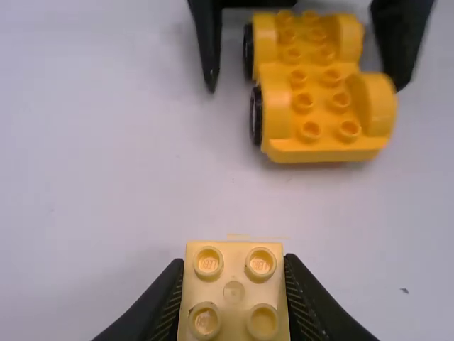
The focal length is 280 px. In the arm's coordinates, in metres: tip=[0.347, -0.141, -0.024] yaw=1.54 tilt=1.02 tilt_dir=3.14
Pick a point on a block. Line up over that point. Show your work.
Block: pixel (233, 291)
Going straight down, the gripper lands at: (234, 273)
Gap right in the picture: about 0.000 m
Gap up in the picture: about -0.008 m
Picture right, in the arm's axes = (cos(yaw), sin(yaw)) = (cos(1.54), sin(1.54)) = (0.031, 1.000)
Picture up, in the arm's axes = (-sin(yaw), cos(yaw)) = (-1.000, 0.031)
Move = gap right * picture right + gap up * picture up = 0.000 * (0.031, 1.000) + (-0.008) * (-1.000, 0.031) = (0.008, 0.000) m
Target = tip + move = (0.347, -0.141) + (0.008, 0.000) = (0.355, -0.141) m
Length of the move = sqrt(0.008^2 + 0.000^2) = 0.008 m
Lined up already (within 0.02 m)? 0.008 < 0.02, so yes
